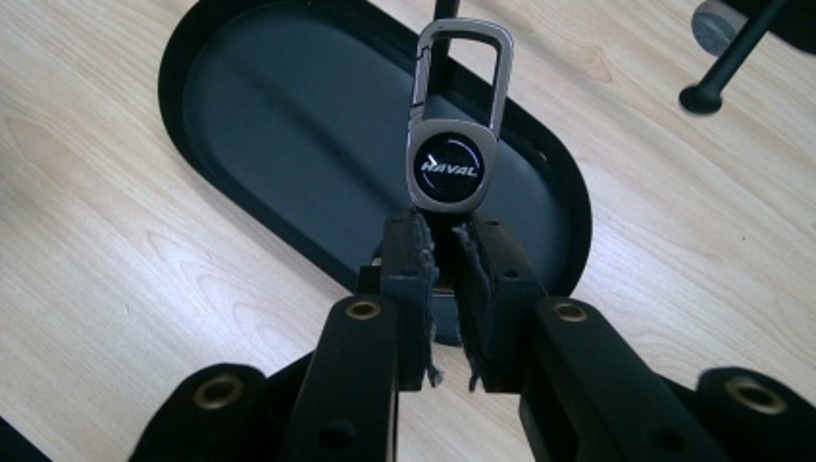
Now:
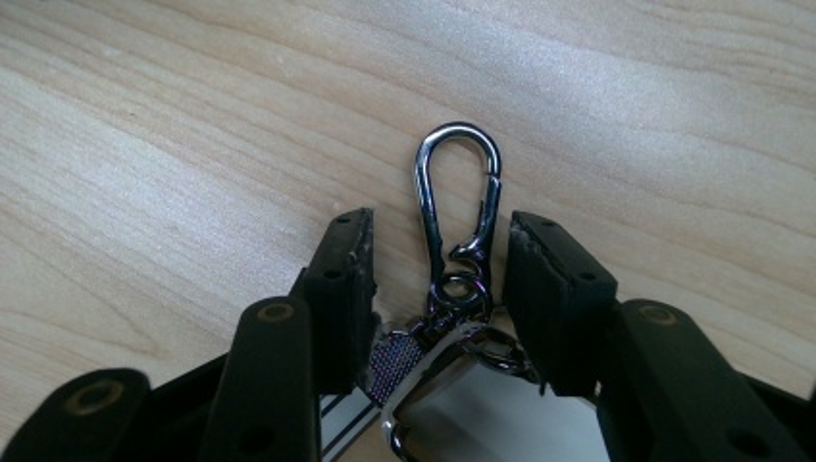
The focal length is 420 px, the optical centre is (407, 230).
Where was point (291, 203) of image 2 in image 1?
[507, 428]
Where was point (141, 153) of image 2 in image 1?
[453, 398]
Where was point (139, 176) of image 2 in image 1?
[450, 407]
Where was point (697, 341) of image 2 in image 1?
on the gripper
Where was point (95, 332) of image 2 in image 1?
out of view
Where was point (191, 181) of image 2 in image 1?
[470, 413]
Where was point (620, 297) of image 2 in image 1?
on the gripper
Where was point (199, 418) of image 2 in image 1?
on the gripper
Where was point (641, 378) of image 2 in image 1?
on the gripper
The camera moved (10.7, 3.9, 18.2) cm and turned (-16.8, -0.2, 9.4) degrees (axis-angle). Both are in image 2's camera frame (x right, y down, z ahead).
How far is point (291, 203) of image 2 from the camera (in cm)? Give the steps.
Same point in image 1: (507, 428)
Lens distortion: small
With the camera's turn undone = (507, 428) rotated by (16.8, 0.2, -9.4) degrees = (519, 276)
Parallax in x = 519 - 291 = 228 px
Pixels from centre = 519 - 407 = 112 px
Depth = (focal length * move right - pixels from centre * move ahead) / parallax = (420 * 10.7 - 112 * 18.2) / 228 = (4494 - 2038.4) / 228 = 2455.6 / 228 = 10.8 cm
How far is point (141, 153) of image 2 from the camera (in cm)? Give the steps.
Same point in image 1: (453, 398)
Lens distortion: small
With the camera's turn undone = (453, 398) rotated by (16.8, 0.2, -9.4) degrees = (467, 258)
Parallax in x = 467 - 141 = 326 px
Pixels from centre = 467 - 407 = 60 px
Depth = (focal length * move right - pixels from centre * move ahead) / parallax = (420 * 10.7 - 60 * 18.2) / 326 = (4494 - 1092) / 326 = 3402 / 326 = 10.4 cm
